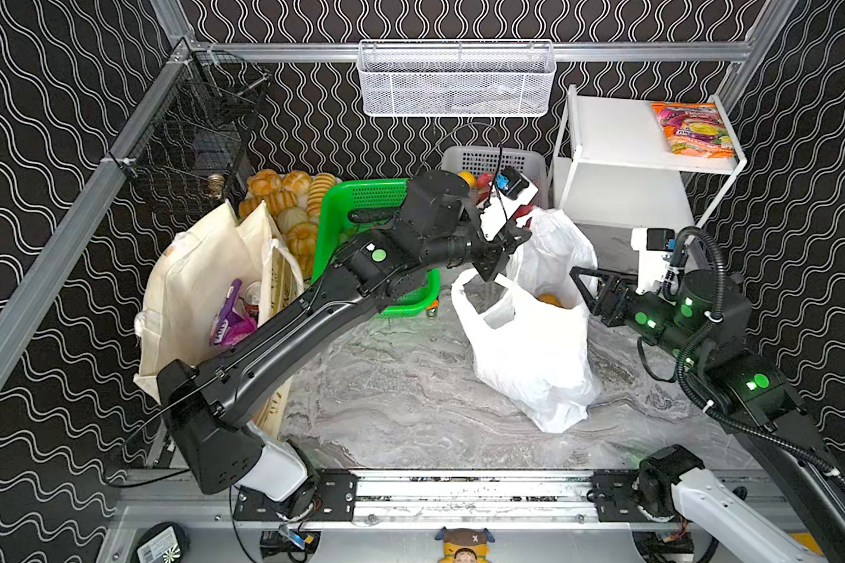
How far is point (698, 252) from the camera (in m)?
1.150
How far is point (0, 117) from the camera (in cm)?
54.3
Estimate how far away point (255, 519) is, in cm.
73.8
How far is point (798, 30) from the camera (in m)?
0.839
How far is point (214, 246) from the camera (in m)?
0.792
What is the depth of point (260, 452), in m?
0.467
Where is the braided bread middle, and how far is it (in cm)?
(294, 198), 116.4 cm
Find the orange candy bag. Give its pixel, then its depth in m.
(691, 130), 0.812 m
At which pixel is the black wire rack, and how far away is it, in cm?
(189, 147), 94.1 cm
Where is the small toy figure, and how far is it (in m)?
(464, 547), 0.693 m
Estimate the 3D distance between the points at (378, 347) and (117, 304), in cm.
47.0
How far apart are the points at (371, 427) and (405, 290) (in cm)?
45.4
